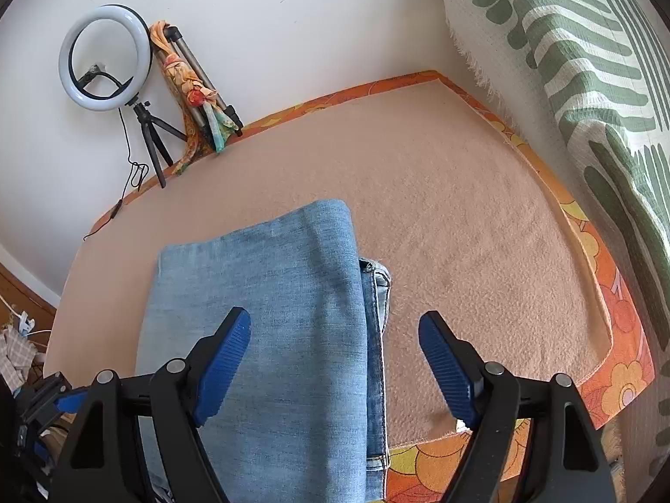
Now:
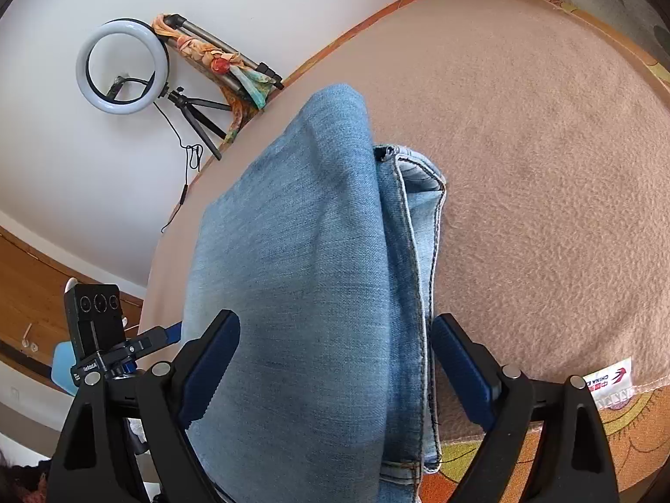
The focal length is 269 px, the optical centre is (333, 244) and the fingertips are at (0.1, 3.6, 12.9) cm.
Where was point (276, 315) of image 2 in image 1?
[281, 367]
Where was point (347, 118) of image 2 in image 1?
[345, 236]
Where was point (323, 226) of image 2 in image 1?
[326, 312]
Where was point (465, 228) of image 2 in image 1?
[401, 315]
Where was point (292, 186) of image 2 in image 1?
[289, 271]
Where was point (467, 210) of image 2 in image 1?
[403, 303]
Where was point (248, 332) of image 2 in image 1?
[252, 377]
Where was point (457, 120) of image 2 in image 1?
[404, 233]
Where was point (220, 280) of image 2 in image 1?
[198, 327]
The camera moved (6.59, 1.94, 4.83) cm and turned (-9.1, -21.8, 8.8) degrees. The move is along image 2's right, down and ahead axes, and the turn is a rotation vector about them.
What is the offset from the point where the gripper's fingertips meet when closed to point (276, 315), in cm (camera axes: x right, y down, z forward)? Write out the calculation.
In image 1: (281, 367)
Lens distortion: small
Without the rotation = (281, 367) rotated by (9.1, 21.8, -8.8) degrees = (400, 318)
Shift in x = 400 - 276 = 124 px
Pixels from centre = 400 - 333 = 67 px
Depth = (focal length * move right - pixels from centre * move ahead) / shift = (269 * 6.59 - 67 * 4.83) / 124 = (1772.71 - 323.61) / 124 = 1449.1 / 124 = 11.7 cm
Right of the camera: about -2.6 cm
Down from the camera: about 3.2 cm
From the fingertips = (right, down, depth) - fingertips = (-2.6, 3.2, 11.7) - (0.1, 3.6, 12.9) = (-2.7, -0.4, -1.2) cm
Between the fingers? maybe
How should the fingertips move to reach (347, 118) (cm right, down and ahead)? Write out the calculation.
In image 1: (345, 236)
Lens distortion: small
Without the rotation = (345, 236) rotated by (9.1, 21.8, -8.8) degrees = (451, 179)
Shift in x = 451 - 347 = 104 px
Pixels from centre = 451 - 333 = 118 px
Depth = (focal length * move right - pixels from centre * move ahead) / shift = (269 * 6.59 - 118 * 4.83) / 104 = (1772.71 - 569.94) / 104 = 1202.77 / 104 = 11.6 cm
Right of the camera: about 0.7 cm
Down from the camera: about -5.9 cm
From the fingertips = (right, down, depth) - fingertips = (0.7, -5.9, 11.6) - (0.1, 3.6, 12.9) = (0.6, -9.5, -1.3) cm
Between the fingers? no
